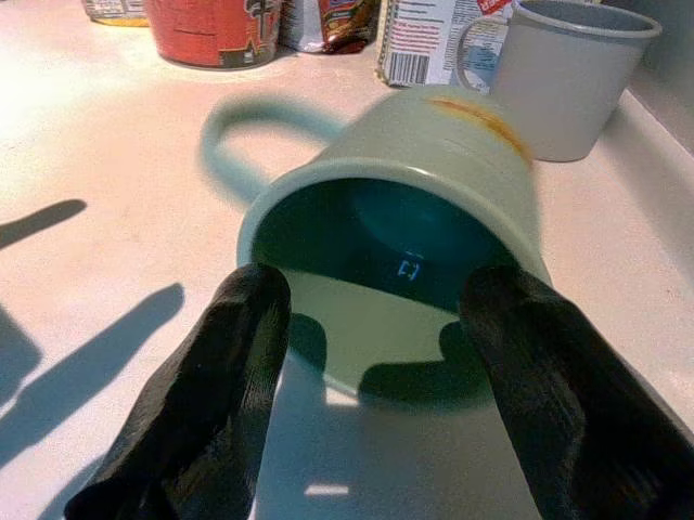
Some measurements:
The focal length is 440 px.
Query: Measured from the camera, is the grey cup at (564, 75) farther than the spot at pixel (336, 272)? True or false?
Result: true
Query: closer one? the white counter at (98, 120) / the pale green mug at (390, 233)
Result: the pale green mug
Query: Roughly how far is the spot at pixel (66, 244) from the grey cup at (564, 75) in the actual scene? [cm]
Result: 27.6 cm
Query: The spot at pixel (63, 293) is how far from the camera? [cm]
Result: 16.6 cm
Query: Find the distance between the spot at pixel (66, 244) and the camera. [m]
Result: 0.186 m
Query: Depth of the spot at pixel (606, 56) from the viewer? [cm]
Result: 24.0 cm
